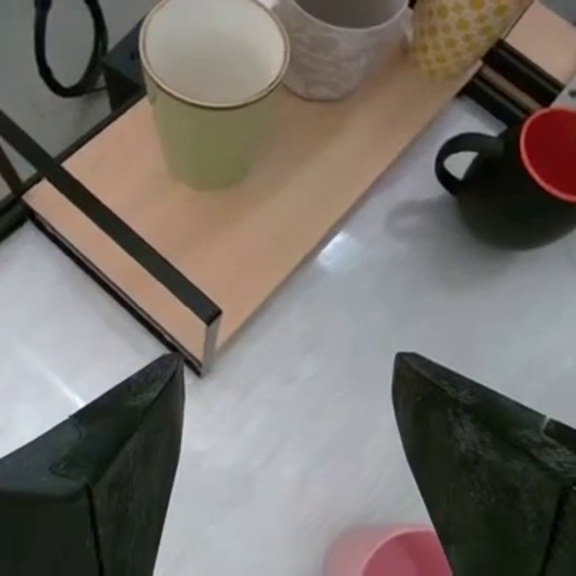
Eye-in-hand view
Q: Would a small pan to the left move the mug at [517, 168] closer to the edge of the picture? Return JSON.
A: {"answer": "yes"}
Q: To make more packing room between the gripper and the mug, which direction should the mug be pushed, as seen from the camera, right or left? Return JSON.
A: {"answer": "right"}
